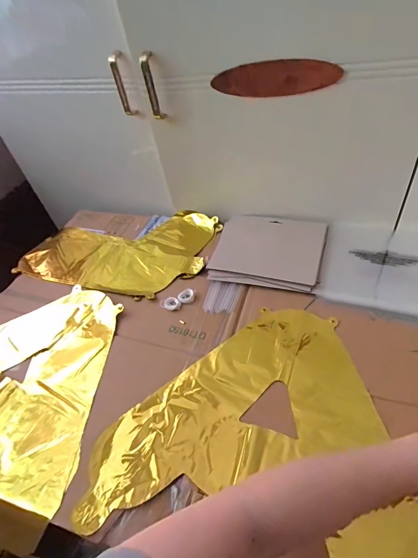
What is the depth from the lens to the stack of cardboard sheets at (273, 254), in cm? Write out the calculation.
Edges: (217, 244), (321, 258)
Actual size across the view ≈ 20.0 cm
Apparent size = √((321 − 217)² + (258 − 244)²) = 105 px
Focal length ≈ 330 px
Distance from the camera = focal length × actual size / apparent size = 330 × 20.0 / 105 = 62.9 cm
